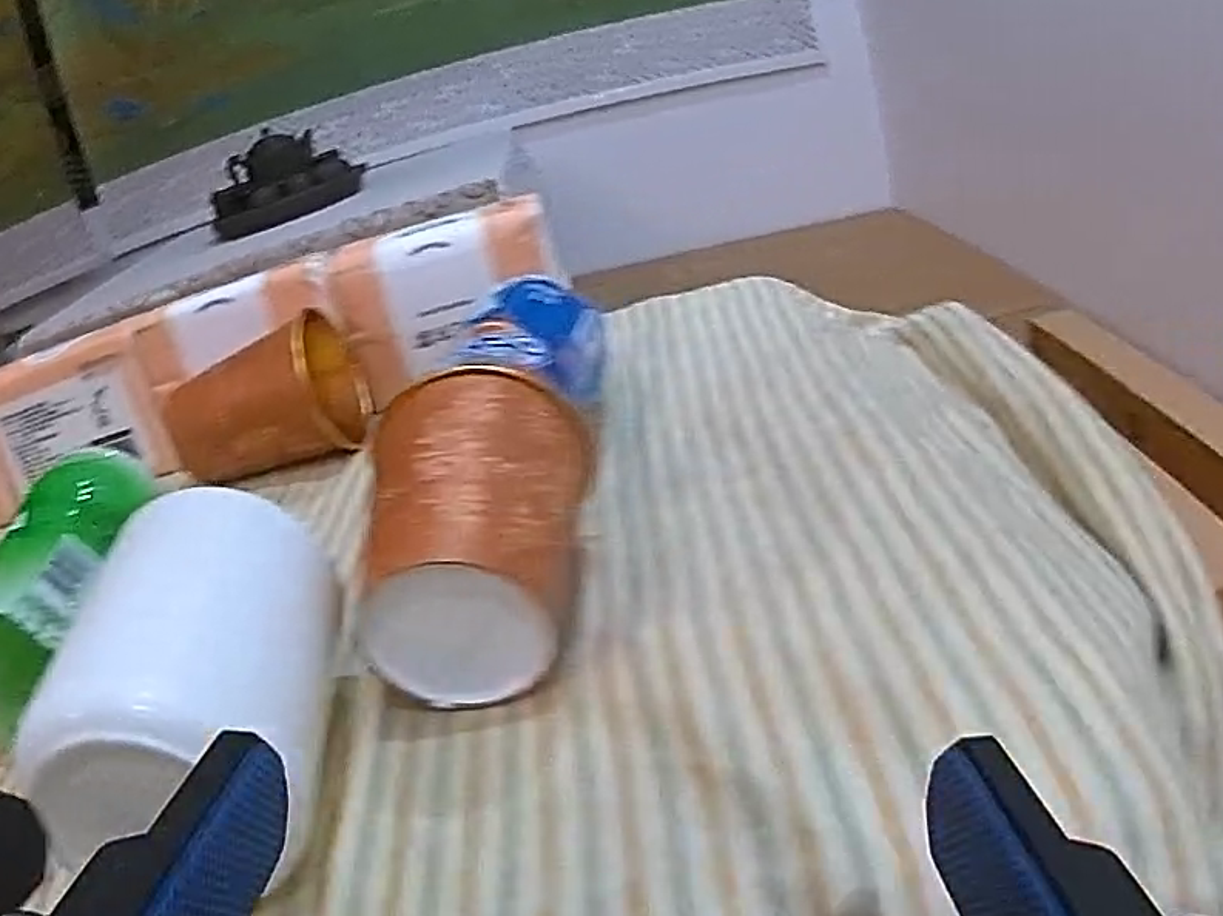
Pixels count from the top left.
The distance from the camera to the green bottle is 25.8 centimetres.
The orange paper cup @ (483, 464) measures 5.8 centimetres across.
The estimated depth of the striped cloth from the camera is 18.7 centimetres.
